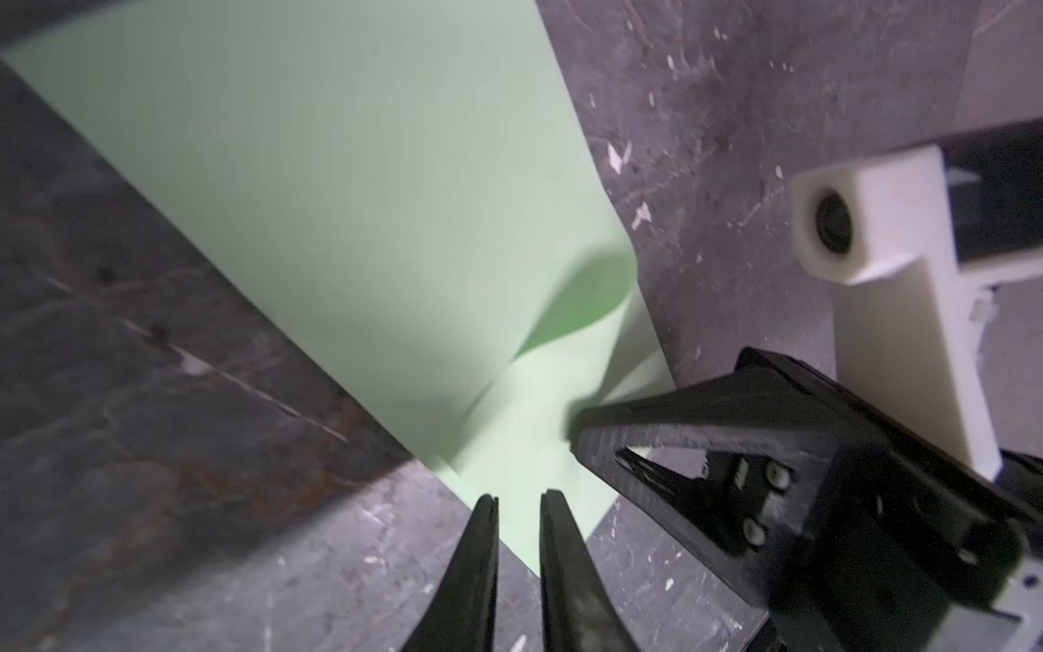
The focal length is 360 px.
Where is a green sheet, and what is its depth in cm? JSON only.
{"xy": [356, 145], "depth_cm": 8.3}
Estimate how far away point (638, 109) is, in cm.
12.9
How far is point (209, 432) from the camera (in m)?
0.08
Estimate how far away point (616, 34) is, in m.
0.12
